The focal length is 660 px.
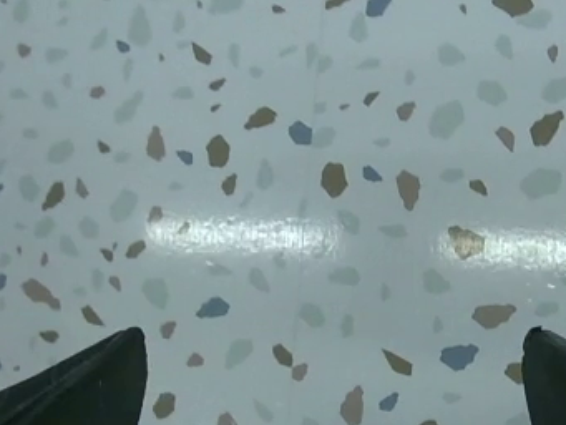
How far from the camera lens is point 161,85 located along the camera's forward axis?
39.8 cm

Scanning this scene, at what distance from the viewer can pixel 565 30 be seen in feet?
1.06

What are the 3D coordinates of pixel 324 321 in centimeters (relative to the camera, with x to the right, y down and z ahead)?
(2.2, 5.7, 33.7)

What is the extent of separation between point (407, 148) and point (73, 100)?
21.1 cm

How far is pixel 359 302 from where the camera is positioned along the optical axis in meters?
0.33

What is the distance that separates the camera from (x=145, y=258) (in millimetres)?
381

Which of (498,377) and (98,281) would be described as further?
(98,281)

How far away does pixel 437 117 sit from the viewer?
1.105ft

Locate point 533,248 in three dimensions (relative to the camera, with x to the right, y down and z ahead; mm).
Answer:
(122, 17, 308)

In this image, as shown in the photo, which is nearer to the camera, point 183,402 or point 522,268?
point 522,268

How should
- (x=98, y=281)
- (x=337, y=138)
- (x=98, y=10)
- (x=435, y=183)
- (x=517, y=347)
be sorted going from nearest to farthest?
(x=517, y=347) → (x=435, y=183) → (x=337, y=138) → (x=98, y=281) → (x=98, y=10)

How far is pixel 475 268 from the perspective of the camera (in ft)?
1.03

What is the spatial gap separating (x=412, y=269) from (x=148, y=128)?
0.582 ft

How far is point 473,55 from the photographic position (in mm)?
336

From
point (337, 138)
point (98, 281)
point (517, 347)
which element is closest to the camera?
point (517, 347)

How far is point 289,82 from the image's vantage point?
369 millimetres

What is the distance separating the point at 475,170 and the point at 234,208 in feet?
0.43

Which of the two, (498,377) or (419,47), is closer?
(498,377)

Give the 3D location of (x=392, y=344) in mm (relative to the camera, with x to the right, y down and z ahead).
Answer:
(55, 67, 323)

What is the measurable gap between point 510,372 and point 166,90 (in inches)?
9.80

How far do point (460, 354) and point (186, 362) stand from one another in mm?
149

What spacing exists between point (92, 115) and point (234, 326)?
0.16m

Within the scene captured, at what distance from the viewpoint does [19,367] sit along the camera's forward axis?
39.7cm
